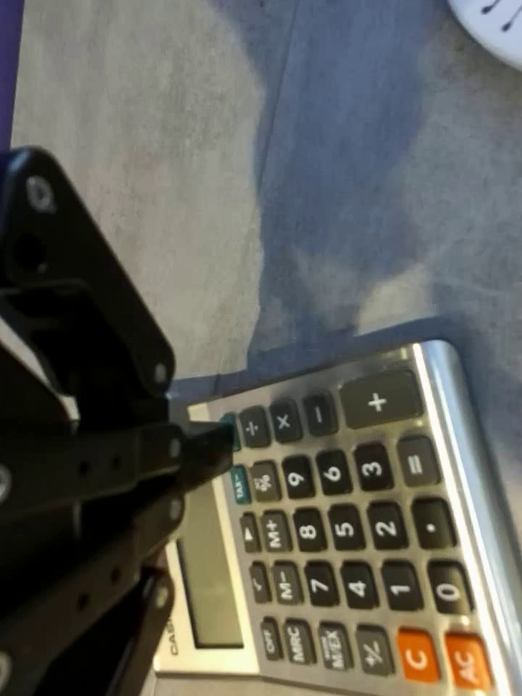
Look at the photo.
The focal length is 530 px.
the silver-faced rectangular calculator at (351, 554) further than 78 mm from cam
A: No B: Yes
B

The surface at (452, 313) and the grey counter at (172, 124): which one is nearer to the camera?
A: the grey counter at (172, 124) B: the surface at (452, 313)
B

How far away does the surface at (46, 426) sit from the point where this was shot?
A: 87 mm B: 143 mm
A

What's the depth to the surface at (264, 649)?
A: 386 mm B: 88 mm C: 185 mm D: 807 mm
C

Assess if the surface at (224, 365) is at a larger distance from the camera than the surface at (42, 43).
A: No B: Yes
A

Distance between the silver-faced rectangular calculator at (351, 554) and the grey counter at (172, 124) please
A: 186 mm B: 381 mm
A

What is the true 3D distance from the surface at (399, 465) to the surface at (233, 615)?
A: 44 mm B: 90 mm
B

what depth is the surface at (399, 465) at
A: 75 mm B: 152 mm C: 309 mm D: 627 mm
B

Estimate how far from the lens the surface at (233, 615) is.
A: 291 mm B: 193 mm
B

